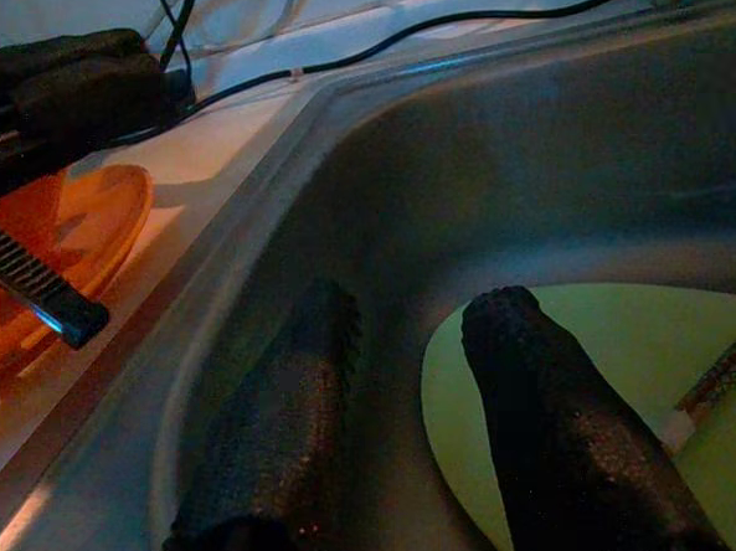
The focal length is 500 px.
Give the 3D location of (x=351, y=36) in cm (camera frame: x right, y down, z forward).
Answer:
(-1.3, -19.5, 40.1)

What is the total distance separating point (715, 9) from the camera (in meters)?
0.27

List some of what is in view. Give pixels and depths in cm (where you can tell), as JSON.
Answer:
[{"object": "stick-like utensil", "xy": [713, 377], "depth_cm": 23.8}, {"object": "round green plate", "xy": [626, 382]}]

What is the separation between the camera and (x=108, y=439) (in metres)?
0.14

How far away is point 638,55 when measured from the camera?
28.3cm

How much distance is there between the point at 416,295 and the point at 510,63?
0.16 meters

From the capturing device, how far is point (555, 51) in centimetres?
30.0

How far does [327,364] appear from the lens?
72 millimetres

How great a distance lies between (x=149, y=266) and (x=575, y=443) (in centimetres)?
19.8

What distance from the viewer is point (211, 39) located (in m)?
0.44

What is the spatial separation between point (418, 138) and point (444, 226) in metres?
0.06

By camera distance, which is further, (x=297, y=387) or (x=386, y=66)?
(x=386, y=66)

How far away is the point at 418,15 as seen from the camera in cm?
38.1

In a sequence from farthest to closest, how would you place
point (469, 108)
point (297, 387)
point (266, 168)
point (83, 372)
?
1. point (469, 108)
2. point (266, 168)
3. point (83, 372)
4. point (297, 387)

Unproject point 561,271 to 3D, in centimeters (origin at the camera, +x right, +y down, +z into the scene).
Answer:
(13.9, -0.3, 35.3)

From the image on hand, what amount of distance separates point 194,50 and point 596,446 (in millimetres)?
480

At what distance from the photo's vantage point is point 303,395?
6.5 cm

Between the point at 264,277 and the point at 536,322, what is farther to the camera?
the point at 264,277
